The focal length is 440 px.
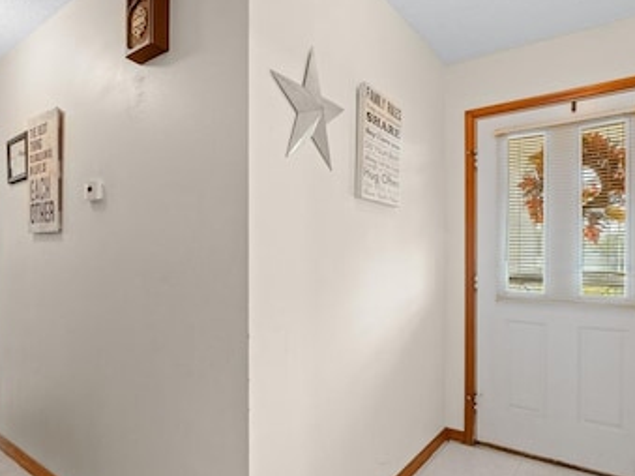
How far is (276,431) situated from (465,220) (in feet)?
6.13

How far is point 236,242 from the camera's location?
54.7 inches

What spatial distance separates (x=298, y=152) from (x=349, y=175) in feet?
1.19

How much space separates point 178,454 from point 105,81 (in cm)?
157

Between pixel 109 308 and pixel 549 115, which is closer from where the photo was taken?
pixel 109 308

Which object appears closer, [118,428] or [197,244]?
[197,244]

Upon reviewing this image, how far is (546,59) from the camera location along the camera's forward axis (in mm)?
2592

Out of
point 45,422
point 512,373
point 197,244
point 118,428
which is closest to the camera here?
point 197,244

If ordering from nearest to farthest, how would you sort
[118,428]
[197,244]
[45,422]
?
[197,244]
[118,428]
[45,422]

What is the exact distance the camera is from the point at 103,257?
1904 mm

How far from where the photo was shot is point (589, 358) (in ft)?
7.89

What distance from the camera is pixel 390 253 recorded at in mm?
2213

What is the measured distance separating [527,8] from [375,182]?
1207 mm

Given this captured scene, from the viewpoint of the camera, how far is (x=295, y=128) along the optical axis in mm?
1586

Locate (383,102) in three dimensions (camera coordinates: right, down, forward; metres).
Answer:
(0.31, -0.63, 2.14)

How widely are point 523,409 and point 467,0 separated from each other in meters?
2.24

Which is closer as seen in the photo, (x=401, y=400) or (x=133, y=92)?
(x=133, y=92)

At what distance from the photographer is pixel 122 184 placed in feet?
6.02

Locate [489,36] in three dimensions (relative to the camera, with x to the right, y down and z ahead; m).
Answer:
(0.96, -1.11, 2.57)

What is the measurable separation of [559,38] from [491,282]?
1.42 metres

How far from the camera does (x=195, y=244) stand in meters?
1.52

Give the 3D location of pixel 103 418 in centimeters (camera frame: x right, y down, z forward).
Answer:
(-93, 79, 186)

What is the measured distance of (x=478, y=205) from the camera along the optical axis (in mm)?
2767
